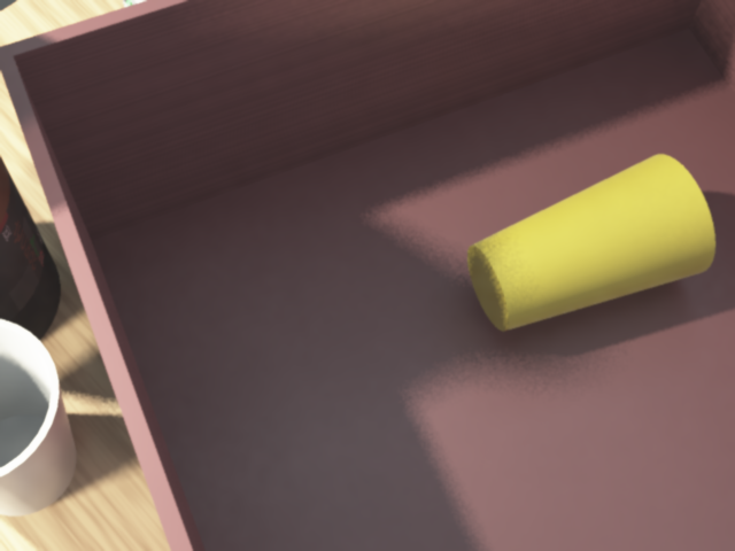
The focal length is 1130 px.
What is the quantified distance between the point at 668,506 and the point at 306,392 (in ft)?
0.636

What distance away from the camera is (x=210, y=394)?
1.939ft

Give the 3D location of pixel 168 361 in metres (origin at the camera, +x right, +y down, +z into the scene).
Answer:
(-0.106, 0.045, 0.599)

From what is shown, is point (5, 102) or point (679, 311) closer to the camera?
point (679, 311)

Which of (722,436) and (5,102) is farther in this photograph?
(5,102)

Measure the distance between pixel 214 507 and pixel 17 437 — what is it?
0.355 ft

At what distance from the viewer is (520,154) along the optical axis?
0.660m

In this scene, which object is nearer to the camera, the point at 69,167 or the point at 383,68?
the point at 69,167

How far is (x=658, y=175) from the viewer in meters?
0.581

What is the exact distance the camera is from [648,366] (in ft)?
1.979

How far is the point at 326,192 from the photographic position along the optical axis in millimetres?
646

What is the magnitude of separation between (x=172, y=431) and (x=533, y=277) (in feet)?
0.657

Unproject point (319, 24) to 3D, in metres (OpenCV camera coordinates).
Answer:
(-0.023, -0.122, 0.548)

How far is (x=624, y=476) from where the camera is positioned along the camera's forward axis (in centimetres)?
57.6

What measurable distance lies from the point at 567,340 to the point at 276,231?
6.77 inches

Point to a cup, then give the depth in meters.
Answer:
(596,246), 0.566 meters

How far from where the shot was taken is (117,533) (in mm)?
561

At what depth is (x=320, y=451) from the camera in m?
0.579
